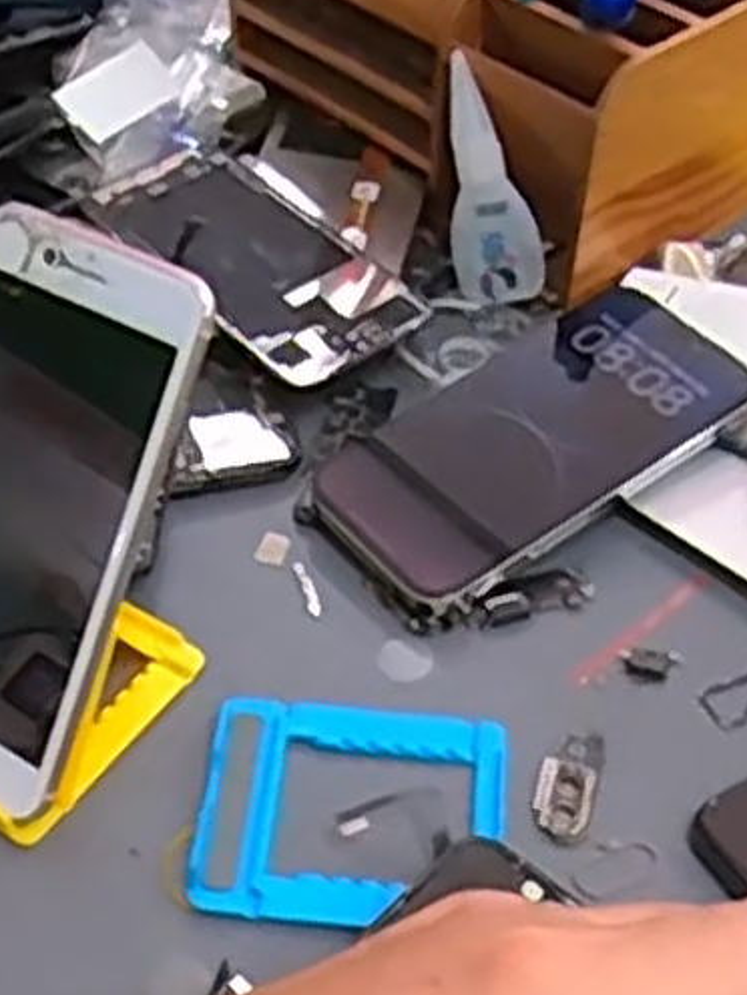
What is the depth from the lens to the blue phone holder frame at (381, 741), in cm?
39.6
